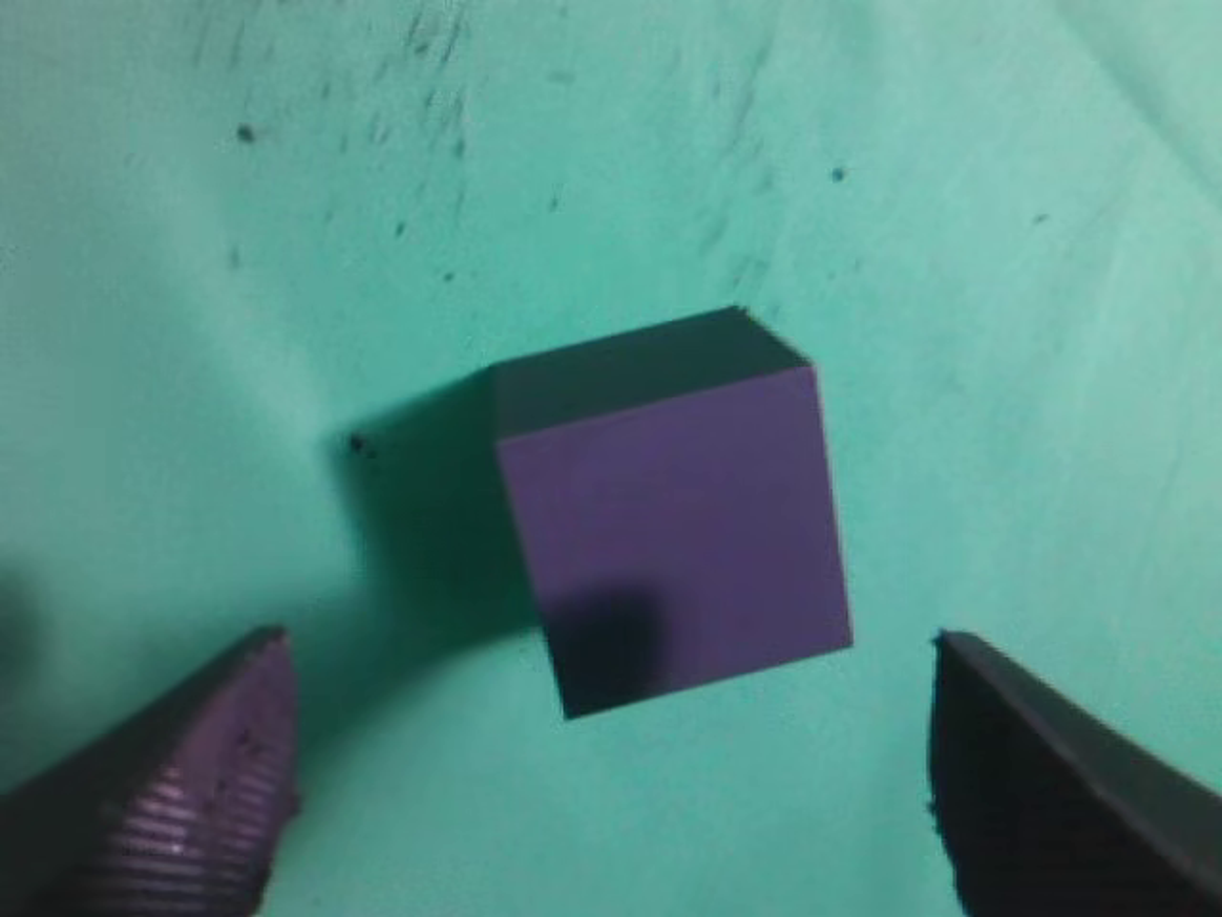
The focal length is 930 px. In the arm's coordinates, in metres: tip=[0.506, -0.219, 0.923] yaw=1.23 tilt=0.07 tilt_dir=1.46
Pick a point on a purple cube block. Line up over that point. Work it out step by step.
Purple cube block: pixel (673, 537)
Where the gripper would land: (583, 460)
Offset right in the picture ≈ 0.016 m
Offset up in the picture ≈ -0.016 m
Picture right, in the arm's axes = (cos(yaw), sin(yaw)) = (cos(1.23), sin(1.23)) = (0.334, 0.942)
Picture up, in the arm's axes = (-sin(yaw), cos(yaw)) = (-0.942, 0.334)
Move = offset right · picture right + offset up · picture up = 0.016 · (0.334, 0.942) + (-0.016) · (-0.942, 0.334) = (0.020, 0.010) m
Target = tip + move = (0.506, -0.219) + (0.020, 0.010) = (0.526, -0.209) m
Length of the move = √(0.020² + 0.010²) = 0.022 m
Lined up to begin with (within 0.02 m)? 0.022 ≥ 0.02, so no
